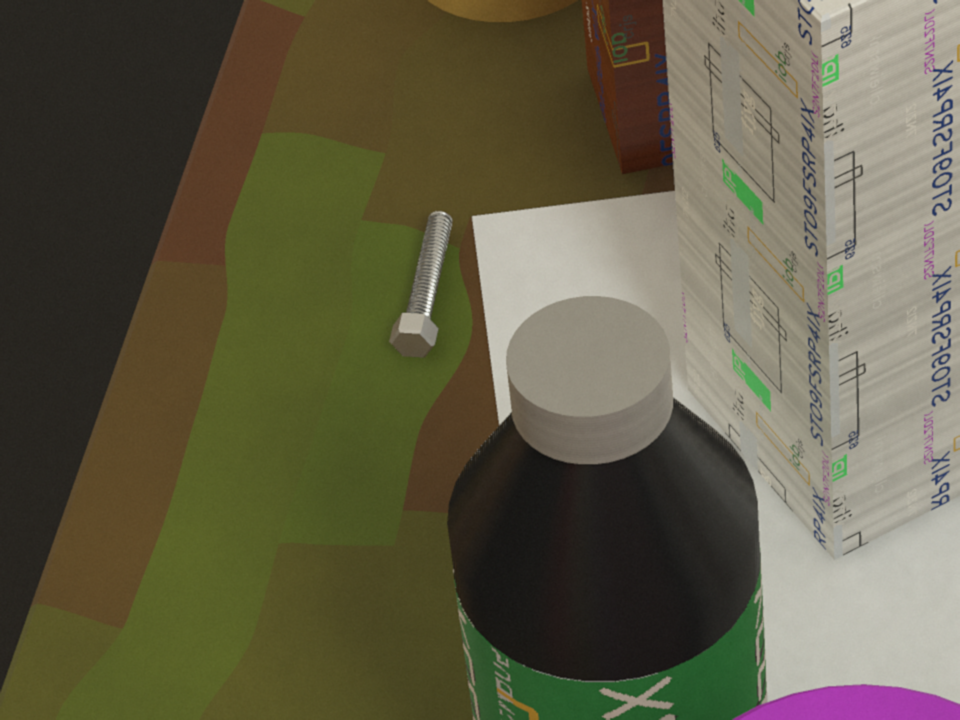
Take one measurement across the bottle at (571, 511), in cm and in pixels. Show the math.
Physical size ≈ 5.9 cm
Edge pixels: (448, 517), (757, 503)
Apparent size = sqrt((757 - 448)^2 + (517 - 503)^2) = 309 px
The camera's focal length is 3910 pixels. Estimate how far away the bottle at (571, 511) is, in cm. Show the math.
Distance from the camera = focal length * physical size / apparent size = 3910 * 5.9 / 309 = 74.7 cm
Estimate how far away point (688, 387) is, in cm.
89.8
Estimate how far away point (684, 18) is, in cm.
80.5
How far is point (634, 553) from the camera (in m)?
0.721
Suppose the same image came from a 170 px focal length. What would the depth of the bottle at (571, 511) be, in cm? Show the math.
Distance from the camera = focal length * physical size / apparent size = 170 * 5.9 / 309 = 3.2 cm
